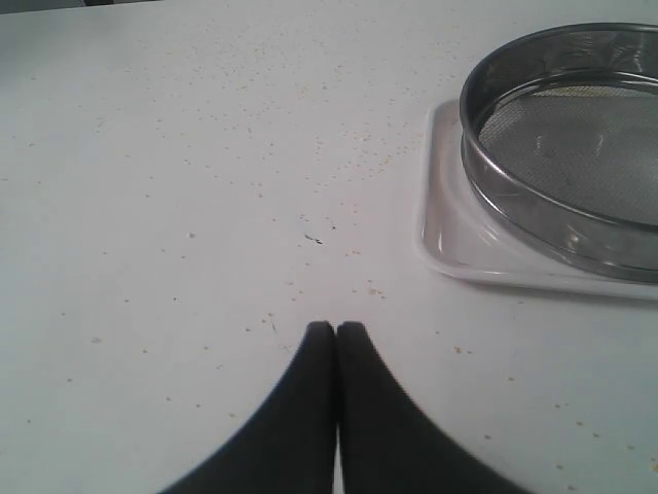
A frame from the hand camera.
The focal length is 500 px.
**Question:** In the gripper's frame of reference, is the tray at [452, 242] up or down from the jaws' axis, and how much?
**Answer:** Move 0.050 m down.

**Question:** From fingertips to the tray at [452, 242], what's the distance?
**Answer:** It's 0.213 m.

